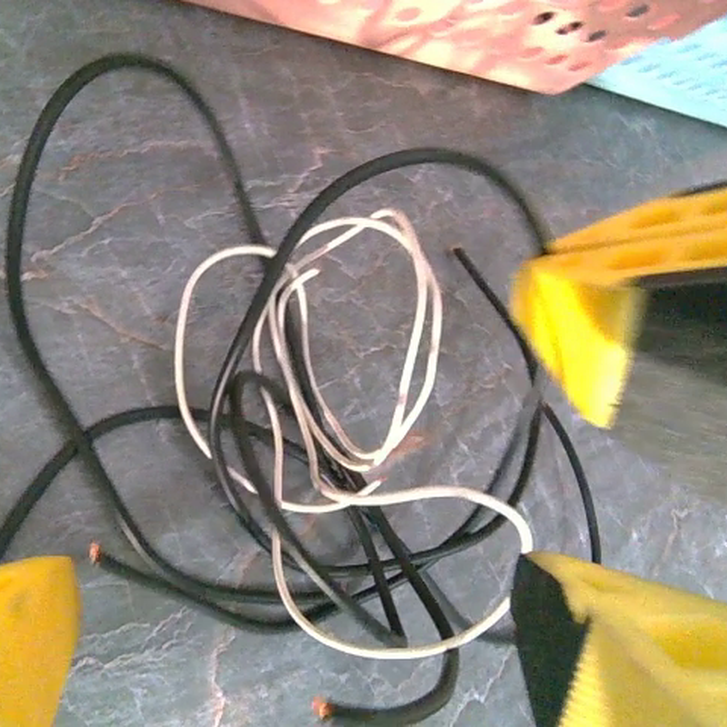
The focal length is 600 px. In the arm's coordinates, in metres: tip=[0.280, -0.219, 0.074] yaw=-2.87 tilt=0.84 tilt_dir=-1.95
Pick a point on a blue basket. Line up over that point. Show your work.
Blue basket: at (711, 76)
Going straight down, the gripper lands at: (153, 548)
Offset right in the image ≈ 0.242 m
Offset up in the image ≈ 0.192 m
Image right, in the arm's axes = (cos(yaw), sin(yaw)) = (cos(-2.87), sin(-2.87)) = (-0.963, -0.268)
Image up, in the arm's axes = (-sin(yaw), cos(yaw)) = (0.268, -0.963)
Move = offset right × image right + offset up × image up = 0.242 × (-0.963, -0.268) + 0.192 × (0.268, -0.963) = (-0.182, -0.250) m
New position = tip + move = (0.280, -0.219) + (-0.182, -0.250) = (0.098, -0.469) m
Length of the move = √((-0.182)² + (-0.250)²) = 0.309 m
Already lined up (within 0.02 m)? 0.309 ≥ 0.02, so no
